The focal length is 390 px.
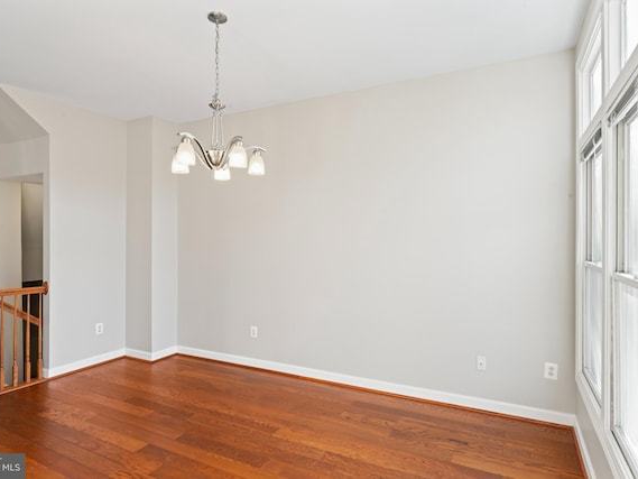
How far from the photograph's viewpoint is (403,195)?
131 inches

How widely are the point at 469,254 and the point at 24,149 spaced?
4.35 meters

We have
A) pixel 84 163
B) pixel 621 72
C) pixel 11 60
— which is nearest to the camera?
pixel 621 72

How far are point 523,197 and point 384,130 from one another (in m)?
1.23

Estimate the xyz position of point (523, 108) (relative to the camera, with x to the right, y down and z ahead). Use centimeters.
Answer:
(150, -97, 294)

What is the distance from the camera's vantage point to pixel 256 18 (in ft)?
7.82

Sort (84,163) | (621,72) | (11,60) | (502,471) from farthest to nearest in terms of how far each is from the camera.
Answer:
1. (84,163)
2. (11,60)
3. (502,471)
4. (621,72)

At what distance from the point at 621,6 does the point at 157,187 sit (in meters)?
4.01

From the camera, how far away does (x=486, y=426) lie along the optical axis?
283cm

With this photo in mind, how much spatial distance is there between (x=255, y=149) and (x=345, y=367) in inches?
84.4

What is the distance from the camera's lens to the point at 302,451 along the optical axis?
248 cm

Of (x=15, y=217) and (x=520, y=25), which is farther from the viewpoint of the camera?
(x=15, y=217)

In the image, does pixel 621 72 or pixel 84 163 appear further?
pixel 84 163

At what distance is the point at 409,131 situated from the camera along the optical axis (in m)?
3.32

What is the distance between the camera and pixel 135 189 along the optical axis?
4.34 m

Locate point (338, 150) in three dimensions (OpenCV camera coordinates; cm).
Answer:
(17, -81, 360)

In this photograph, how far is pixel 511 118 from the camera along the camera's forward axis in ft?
9.76

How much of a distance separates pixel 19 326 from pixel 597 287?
224 inches

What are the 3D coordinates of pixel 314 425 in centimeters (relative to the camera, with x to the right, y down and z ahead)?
(-3, 134, 282)

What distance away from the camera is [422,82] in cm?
328

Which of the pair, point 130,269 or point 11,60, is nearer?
point 11,60

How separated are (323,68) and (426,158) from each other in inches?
43.2

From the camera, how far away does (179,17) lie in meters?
2.36
